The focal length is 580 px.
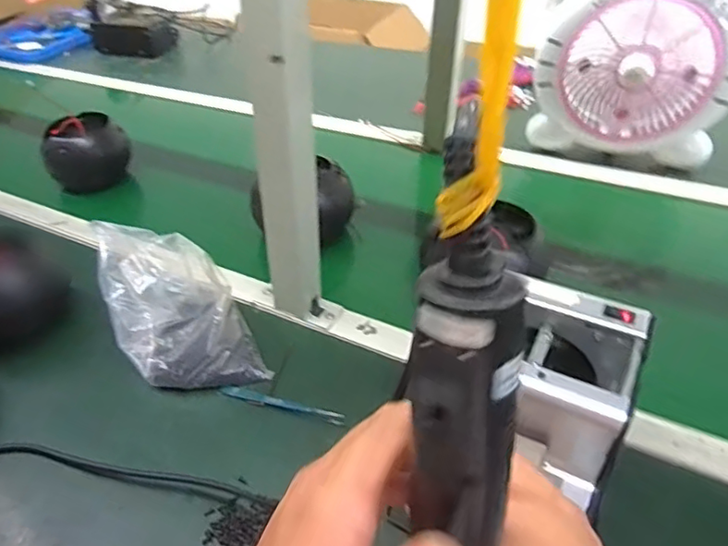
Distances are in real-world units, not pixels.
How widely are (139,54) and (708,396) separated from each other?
1.378 m

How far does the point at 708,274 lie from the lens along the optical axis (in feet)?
3.136

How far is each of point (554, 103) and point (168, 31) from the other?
0.993m

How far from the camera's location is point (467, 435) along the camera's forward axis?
0.183 m

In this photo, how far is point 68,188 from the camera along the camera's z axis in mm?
912

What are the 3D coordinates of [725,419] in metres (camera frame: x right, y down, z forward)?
(0.505, 0.209, 0.903)

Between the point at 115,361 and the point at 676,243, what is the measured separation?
0.857 metres

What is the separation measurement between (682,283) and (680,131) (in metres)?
0.241

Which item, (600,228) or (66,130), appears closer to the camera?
(66,130)

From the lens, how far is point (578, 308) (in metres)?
0.458

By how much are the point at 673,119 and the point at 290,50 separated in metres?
0.694

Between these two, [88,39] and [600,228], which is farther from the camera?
[88,39]

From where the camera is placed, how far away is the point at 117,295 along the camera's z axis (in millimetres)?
569

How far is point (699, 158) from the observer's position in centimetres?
90.3

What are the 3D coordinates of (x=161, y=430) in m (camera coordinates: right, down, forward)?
(-0.199, 0.153, 0.544)

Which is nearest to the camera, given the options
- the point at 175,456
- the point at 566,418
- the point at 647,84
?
the point at 566,418

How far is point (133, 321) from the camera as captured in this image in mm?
581

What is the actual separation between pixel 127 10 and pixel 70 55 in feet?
0.601

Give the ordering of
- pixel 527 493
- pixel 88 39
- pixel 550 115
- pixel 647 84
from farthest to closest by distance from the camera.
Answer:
pixel 88 39 → pixel 550 115 → pixel 647 84 → pixel 527 493

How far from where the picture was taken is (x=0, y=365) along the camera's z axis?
0.583 m

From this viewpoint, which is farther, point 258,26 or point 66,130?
point 66,130

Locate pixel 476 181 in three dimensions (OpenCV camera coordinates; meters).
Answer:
(0.029, -0.024, 0.160)

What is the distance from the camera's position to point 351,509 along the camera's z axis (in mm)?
210
